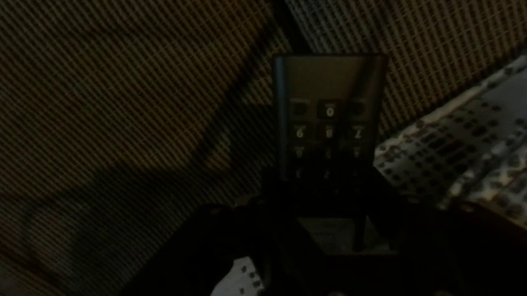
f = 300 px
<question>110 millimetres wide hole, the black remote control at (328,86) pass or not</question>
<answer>Yes</answer>
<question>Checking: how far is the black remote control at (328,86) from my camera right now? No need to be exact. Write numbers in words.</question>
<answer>One hundred twenty-eight millimetres</answer>
